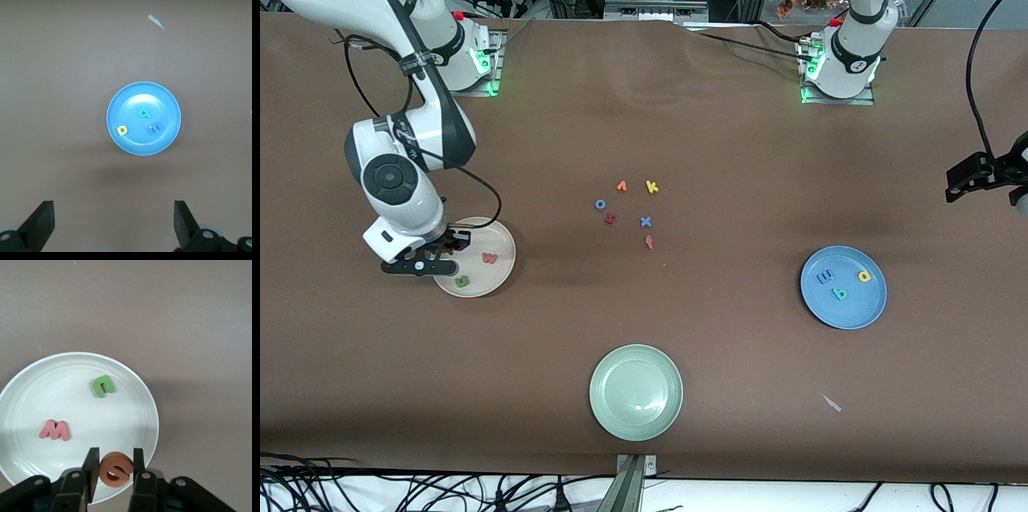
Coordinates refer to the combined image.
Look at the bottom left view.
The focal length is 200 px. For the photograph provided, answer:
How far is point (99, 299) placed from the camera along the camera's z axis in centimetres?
24.9

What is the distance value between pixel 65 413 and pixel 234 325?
26.6 centimetres

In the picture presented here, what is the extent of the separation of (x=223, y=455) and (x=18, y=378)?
31.7cm

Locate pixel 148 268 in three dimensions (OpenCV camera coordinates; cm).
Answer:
(2.9, -14.8, 25.4)

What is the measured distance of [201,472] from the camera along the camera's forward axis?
0.320 m

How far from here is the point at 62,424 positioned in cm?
25.7

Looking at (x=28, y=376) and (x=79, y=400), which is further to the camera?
(x=79, y=400)

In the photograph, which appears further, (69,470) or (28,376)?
(28,376)

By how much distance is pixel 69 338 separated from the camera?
0.821 feet

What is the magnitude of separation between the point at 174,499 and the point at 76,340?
0.207m

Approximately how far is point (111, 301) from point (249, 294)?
200 millimetres

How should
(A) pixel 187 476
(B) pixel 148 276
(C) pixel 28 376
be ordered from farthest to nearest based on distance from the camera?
(A) pixel 187 476
(B) pixel 148 276
(C) pixel 28 376

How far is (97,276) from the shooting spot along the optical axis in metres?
0.244

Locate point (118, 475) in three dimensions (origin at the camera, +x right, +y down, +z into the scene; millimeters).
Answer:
(-5, 65, 148)

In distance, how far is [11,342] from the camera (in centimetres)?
23.9

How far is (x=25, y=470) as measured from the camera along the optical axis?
0.255 m

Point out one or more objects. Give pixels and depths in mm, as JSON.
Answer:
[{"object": "beige plate", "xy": [30, 401], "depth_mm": 245}]

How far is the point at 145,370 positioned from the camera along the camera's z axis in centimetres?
27.5
